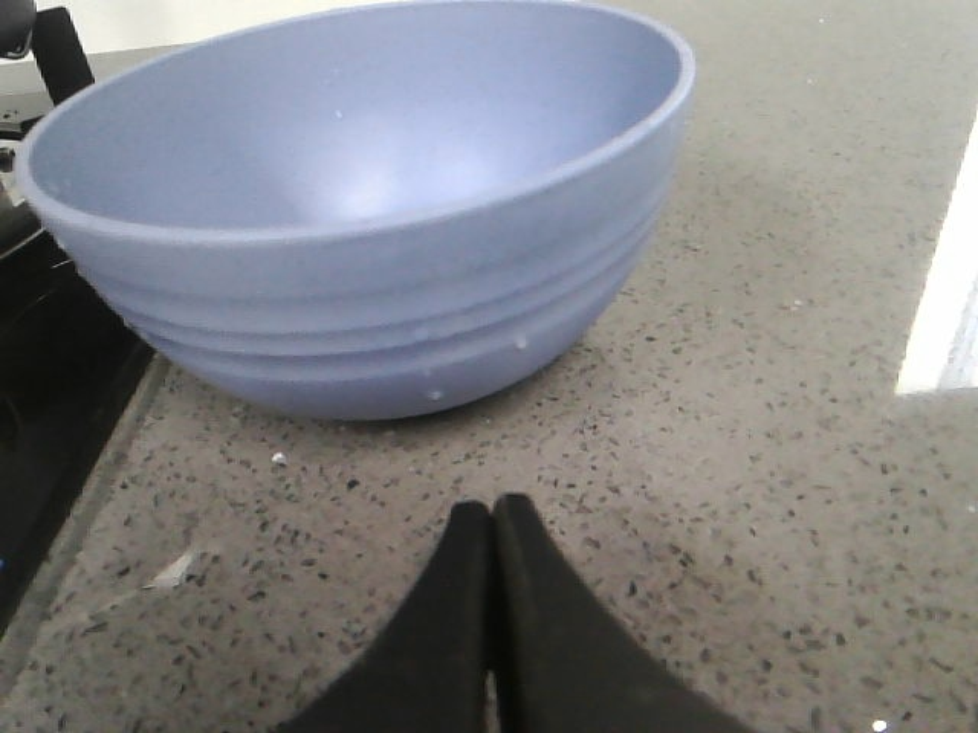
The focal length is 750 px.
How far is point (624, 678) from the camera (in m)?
0.068
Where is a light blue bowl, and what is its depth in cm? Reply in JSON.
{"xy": [384, 229], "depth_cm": 11.6}
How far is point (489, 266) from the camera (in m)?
0.127
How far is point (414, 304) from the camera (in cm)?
12.9
